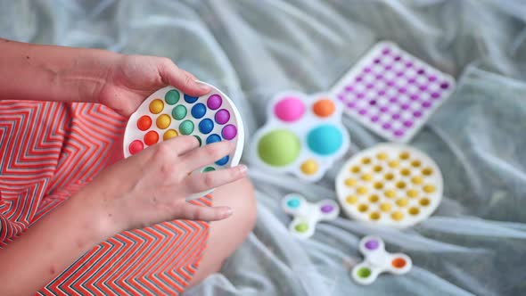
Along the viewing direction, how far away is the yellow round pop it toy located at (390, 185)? ~38.1 in
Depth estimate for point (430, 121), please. ~40.0 in
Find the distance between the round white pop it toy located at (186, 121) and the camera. ~31.2 in
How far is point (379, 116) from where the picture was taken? ~41.7 in
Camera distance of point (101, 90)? ~32.5 in
